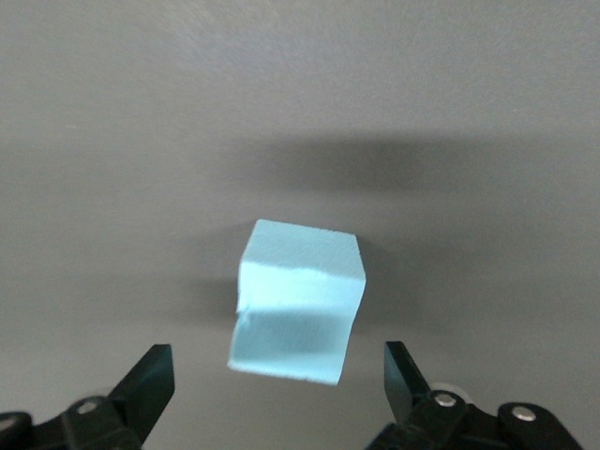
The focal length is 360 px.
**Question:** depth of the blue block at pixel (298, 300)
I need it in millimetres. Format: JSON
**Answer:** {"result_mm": 157}

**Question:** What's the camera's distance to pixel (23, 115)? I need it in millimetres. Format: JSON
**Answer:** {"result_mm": 196}

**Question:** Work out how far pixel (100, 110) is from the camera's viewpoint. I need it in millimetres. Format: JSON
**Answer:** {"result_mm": 193}

